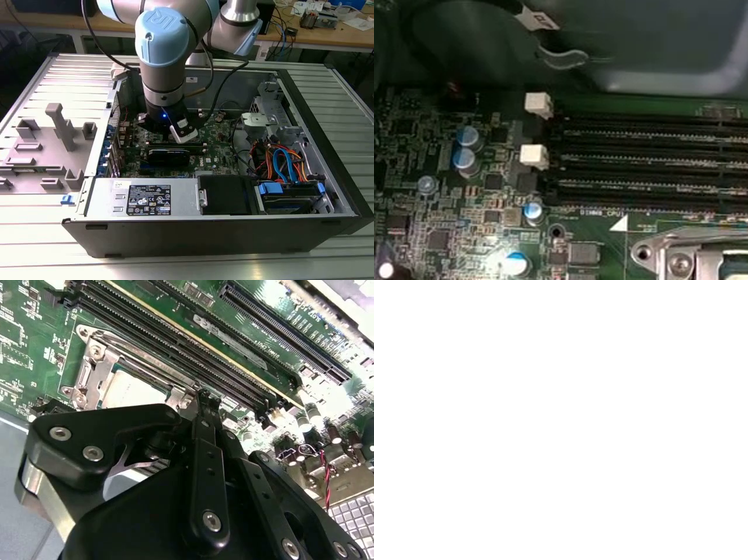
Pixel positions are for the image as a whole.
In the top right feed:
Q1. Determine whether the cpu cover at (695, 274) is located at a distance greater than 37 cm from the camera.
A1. No.

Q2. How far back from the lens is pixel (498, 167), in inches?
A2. 7.8 in from the camera.

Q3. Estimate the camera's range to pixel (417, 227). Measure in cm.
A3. About 19.2 cm.

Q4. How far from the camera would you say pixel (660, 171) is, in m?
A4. 0.188 m.

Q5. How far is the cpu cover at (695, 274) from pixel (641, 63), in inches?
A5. 3.1 in

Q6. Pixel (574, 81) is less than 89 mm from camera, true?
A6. No.

